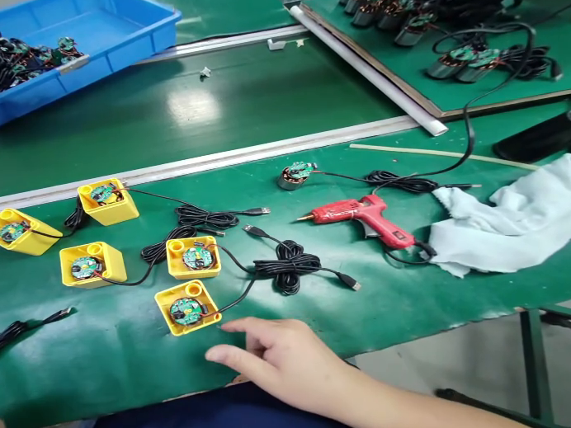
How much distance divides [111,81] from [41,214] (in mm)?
453

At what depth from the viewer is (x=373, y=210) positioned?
1.470ft

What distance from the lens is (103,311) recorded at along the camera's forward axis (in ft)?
0.945

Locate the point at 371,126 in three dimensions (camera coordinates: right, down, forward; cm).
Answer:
(14.3, -21.4, 58.5)

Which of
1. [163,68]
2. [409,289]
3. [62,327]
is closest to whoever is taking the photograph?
[62,327]

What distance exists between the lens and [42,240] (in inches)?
11.00

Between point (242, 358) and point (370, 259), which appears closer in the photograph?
point (242, 358)

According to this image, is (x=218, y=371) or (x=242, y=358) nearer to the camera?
(x=242, y=358)

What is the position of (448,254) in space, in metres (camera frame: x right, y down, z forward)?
(0.195, 0.072, 0.440)

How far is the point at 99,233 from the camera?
0.344 metres

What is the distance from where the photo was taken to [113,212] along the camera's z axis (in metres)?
0.308

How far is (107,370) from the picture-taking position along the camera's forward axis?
0.841 feet

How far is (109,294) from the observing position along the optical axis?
30.3 cm

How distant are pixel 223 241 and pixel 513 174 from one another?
19.44 inches

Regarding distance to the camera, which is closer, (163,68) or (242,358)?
(242,358)

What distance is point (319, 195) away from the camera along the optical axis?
1.557ft

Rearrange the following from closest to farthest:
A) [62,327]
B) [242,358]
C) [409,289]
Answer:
1. [242,358]
2. [62,327]
3. [409,289]

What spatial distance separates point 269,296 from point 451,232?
0.269 m

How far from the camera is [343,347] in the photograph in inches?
14.25

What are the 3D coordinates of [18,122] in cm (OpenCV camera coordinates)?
(-55.8, -27.4, 41.4)

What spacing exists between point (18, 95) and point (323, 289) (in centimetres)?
70.6

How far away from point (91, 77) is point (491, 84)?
74.7cm

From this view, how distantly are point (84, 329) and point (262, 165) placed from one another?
43.2cm
